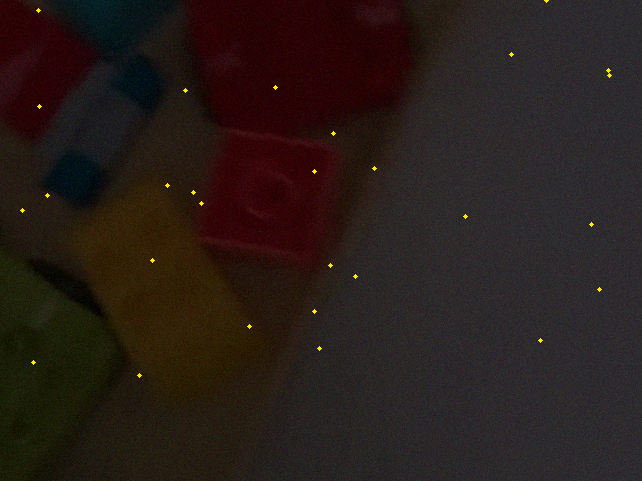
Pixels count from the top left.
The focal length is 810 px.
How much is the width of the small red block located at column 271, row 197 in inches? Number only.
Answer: 1.4
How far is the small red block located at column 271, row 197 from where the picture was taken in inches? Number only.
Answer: 8.4
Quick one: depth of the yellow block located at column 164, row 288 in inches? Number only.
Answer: 8.4
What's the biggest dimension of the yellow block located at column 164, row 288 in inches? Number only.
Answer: 2.4
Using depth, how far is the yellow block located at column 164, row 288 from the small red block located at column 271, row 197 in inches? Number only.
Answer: 1.5
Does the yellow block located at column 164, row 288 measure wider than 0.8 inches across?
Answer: yes
